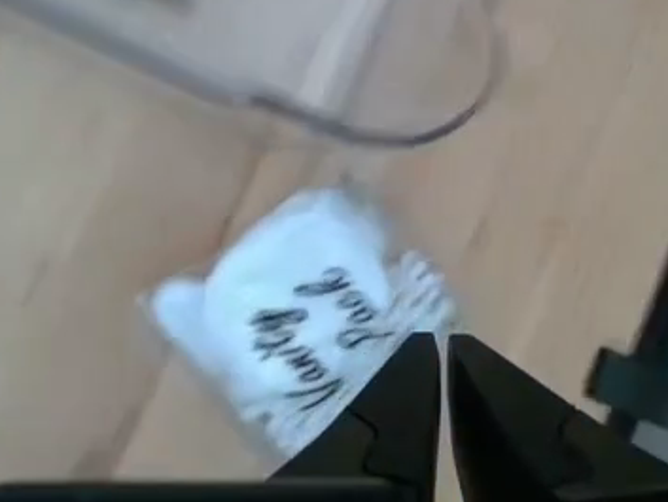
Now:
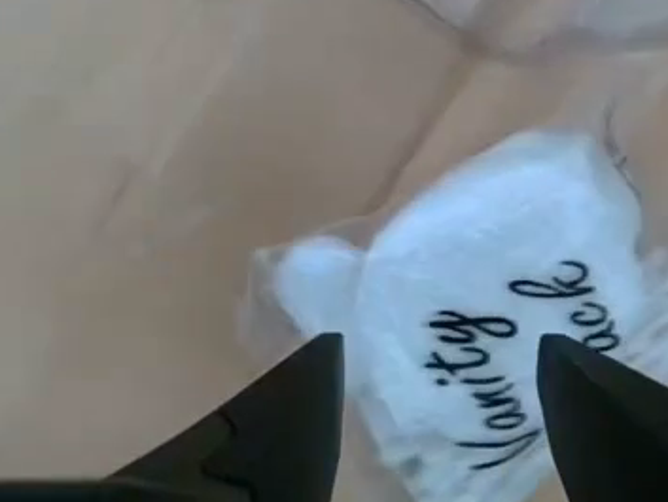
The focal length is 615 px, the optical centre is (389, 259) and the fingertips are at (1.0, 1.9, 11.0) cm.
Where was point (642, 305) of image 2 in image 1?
[390, 288]
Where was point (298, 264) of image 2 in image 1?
[166, 297]
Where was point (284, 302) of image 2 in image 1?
[161, 322]
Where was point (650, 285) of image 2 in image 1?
[402, 275]
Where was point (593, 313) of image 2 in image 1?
[354, 297]
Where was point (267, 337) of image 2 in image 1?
[153, 345]
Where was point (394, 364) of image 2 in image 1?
[234, 351]
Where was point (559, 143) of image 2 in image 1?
[316, 198]
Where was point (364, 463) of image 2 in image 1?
[230, 419]
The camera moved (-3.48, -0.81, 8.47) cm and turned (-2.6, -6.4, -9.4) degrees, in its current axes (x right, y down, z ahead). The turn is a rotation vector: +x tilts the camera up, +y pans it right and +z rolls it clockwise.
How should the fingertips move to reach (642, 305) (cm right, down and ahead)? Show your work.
Match in image 1: (390, 288)
Lens distortion: small
Corrected for the turn = (390, 288) rotated by (2.6, 6.4, 9.4) degrees = (456, 266)
Parallax in x = 456 - 642 = -186 px
Pixels from centre = 456 - 389 = 67 px
Depth = (focal length × move right - pixels from centre × move ahead) / parallax = (615 × (-3.48) - 67 × 8.47) / (-186) = (-2140.2 - 567.49) / (-186) = -2707.69 / (-186) = 14.6 cm
Right of the camera = (x - centre x) × depth / focal length = (642 - 389) × 14.6 / 615 = 6.0 cm
Down from the camera = (y - centre y) × depth / focal length = (305 - 259) × 14.6 / 615 = 1.1 cm
From the fingertips = (right, down, depth) - fingertips = (6.0, 1.1, 14.6) - (1.0, 1.9, 11.0) = (5.0, -0.8, 3.6) cm
Would the fingertips close on that exact spot? no
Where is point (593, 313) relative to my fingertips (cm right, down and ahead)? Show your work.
Match in image 1: (354, 297)
Lens distortion: small
Corrected for the turn = (354, 297) rotated by (2.6, 6.4, 9.4) degrees = (419, 269)
Parallax in x = 419 - 593 = -174 px
Pixels from centre = 419 - 389 = 30 px
Depth = (focal length × move right - pixels from centre × move ahead) / parallax = (615 × (-3.48) - 30 × 8.47) / (-174) = (-2140.2 - 254.1) / (-174) = -2394.3 / (-174) = 13.8 cm
Right of the camera = (x - centre x) × depth / focal length = (593 - 389) × 13.8 / 615 = 4.6 cm
Down from the camera = (y - centre y) × depth / focal length = (313 - 259) × 13.8 / 615 = 1.2 cm
From the fingertips = (right, down, depth) - fingertips = (4.6, 1.2, 13.8) - (1.0, 1.9, 11.0) = (3.6, -0.7, 2.8) cm
Would the fingertips close on that exact spot? no
